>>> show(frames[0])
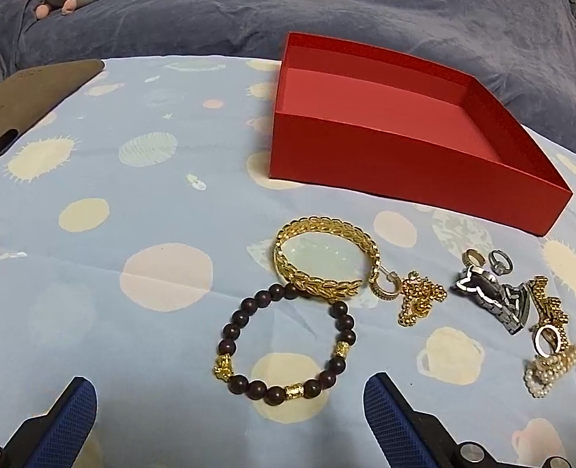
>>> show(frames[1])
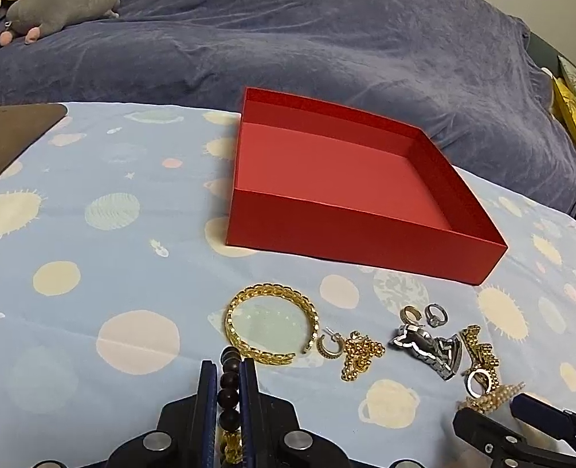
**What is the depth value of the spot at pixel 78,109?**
It's 404 mm away.

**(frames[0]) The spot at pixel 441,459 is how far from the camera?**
It's roughly 66 mm from the lens.

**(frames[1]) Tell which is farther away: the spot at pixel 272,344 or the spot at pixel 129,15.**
The spot at pixel 129,15 is deeper.

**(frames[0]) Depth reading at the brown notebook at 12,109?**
276 mm, roughly.

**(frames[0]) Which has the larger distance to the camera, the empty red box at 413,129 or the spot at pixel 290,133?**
The empty red box at 413,129 is deeper.

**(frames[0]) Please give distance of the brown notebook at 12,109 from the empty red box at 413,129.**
approx 411 mm

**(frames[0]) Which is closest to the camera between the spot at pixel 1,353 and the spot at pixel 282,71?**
That would be the spot at pixel 1,353.

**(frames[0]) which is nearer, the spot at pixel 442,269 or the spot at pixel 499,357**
The spot at pixel 499,357, it seems.

